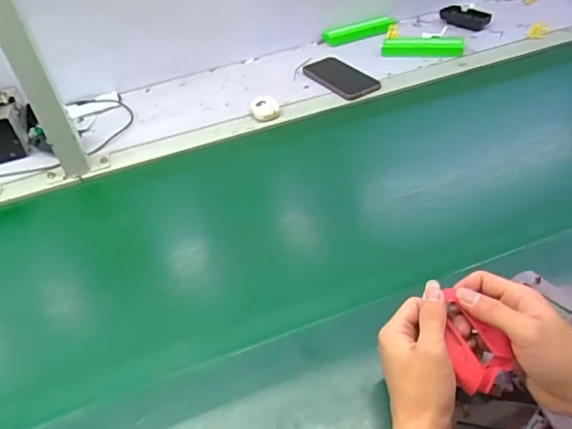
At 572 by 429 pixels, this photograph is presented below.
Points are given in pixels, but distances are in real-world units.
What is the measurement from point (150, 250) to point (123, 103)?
30.2 centimetres

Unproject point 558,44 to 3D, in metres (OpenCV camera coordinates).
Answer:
(0.499, -0.313, 0.892)

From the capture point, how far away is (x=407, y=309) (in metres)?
0.42

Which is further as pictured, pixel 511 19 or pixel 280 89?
pixel 511 19

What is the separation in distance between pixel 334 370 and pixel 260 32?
109.3 cm

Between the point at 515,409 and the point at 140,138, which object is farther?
the point at 140,138

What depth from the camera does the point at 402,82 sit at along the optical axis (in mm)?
867

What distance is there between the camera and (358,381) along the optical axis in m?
0.46

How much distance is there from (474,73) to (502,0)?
1.103 ft

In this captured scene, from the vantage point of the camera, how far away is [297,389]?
0.47 metres

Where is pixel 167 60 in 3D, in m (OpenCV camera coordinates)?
(-0.353, -0.459, 1.435)

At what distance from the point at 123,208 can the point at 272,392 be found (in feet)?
1.41

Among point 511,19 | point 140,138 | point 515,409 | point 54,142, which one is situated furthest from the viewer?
point 511,19

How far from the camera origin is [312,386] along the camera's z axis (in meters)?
0.47

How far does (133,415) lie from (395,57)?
782mm

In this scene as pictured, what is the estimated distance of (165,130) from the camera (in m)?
0.84

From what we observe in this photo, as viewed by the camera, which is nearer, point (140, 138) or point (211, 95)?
point (140, 138)

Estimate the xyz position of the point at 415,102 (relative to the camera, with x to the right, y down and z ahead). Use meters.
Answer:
(0.217, -0.188, 0.815)

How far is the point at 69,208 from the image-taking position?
0.75 m

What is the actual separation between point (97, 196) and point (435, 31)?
756 mm

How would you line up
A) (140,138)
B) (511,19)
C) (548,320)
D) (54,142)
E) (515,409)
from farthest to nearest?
(511,19) > (140,138) > (54,142) > (515,409) > (548,320)

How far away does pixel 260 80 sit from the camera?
0.92 meters

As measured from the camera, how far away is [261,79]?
0.92 meters
